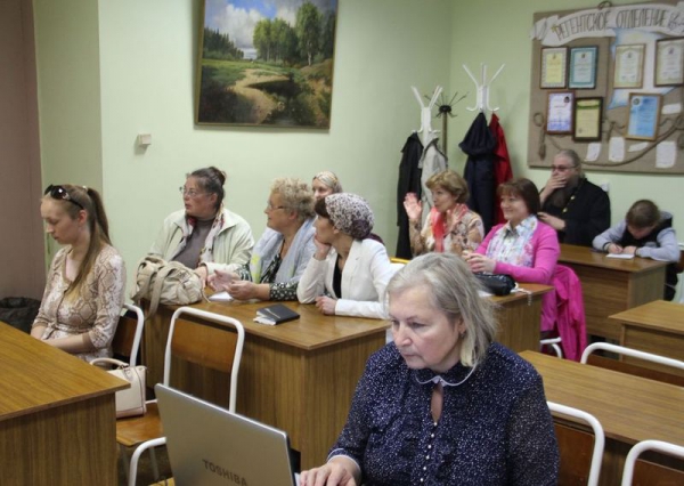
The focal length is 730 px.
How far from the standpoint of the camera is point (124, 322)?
2848 millimetres

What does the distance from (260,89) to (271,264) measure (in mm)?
1748

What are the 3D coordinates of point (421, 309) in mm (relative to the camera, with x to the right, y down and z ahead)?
(163, 137, 1499)

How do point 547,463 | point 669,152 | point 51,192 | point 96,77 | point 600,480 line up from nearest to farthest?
point 547,463, point 600,480, point 51,192, point 96,77, point 669,152

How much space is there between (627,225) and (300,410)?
2.93 metres

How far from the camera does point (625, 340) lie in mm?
3105

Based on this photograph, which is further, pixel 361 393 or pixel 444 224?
pixel 444 224

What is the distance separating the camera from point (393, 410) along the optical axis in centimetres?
158

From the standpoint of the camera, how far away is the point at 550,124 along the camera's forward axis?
19.1 feet

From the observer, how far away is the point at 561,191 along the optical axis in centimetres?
517

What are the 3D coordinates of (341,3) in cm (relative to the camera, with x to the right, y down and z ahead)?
(0, -174, 530)

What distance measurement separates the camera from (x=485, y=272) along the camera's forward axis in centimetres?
363

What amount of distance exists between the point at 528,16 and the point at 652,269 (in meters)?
2.58

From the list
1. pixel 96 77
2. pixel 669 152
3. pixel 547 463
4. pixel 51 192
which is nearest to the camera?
pixel 547 463

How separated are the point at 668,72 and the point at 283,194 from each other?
10.8 ft

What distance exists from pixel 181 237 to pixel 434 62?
3353 mm

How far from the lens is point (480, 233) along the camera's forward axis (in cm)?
429

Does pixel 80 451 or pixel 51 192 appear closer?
pixel 80 451

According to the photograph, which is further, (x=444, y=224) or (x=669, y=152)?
(x=669, y=152)

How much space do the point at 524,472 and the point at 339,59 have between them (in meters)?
4.36

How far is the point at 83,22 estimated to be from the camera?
4.06 metres

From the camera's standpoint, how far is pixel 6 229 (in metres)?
4.40

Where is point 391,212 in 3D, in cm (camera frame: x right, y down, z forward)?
(41, -25, 605)
